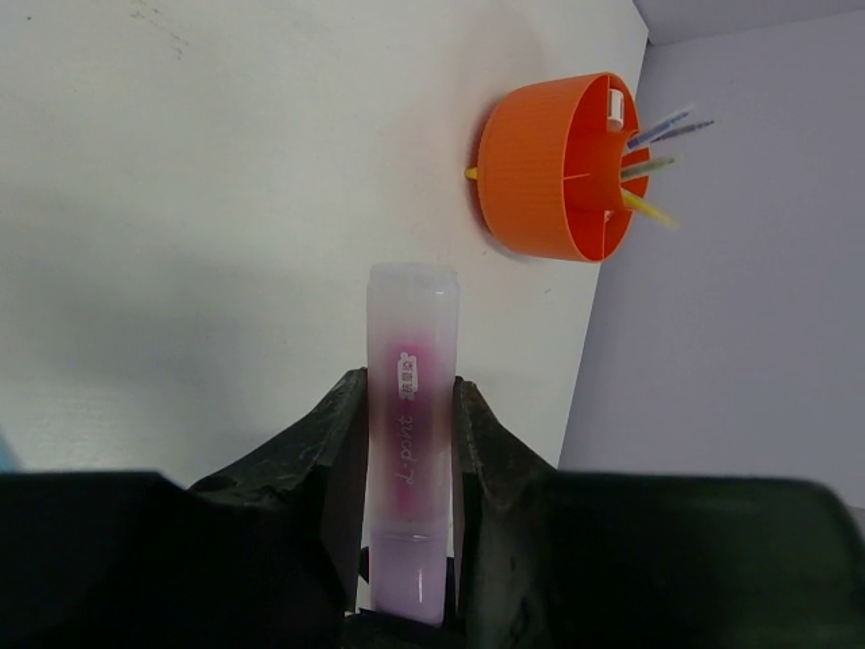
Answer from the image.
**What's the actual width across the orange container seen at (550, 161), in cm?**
11.0 centimetres.

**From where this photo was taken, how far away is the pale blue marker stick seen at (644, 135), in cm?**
39.3 centimetres.

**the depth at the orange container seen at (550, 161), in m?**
0.380 metres.

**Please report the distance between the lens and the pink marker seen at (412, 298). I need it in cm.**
13.3 centimetres.

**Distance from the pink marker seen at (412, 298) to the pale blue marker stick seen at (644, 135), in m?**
0.336 metres.

